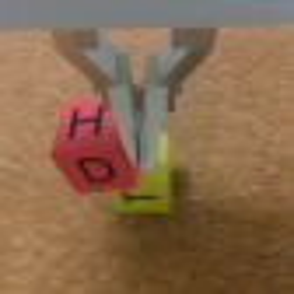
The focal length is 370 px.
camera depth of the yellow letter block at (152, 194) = 8.3 inches
